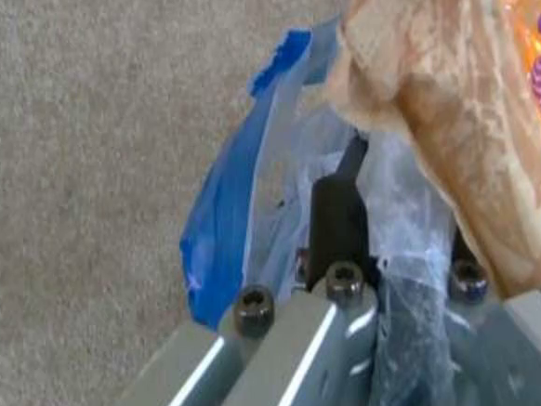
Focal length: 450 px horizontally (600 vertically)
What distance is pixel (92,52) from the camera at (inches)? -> 17.9 in.
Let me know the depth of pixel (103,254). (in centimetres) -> 41.5 cm.
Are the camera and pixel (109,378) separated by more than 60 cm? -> No.
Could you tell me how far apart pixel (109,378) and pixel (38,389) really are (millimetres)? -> 49 mm.
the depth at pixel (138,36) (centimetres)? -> 47.3 cm.
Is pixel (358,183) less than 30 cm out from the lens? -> Yes.
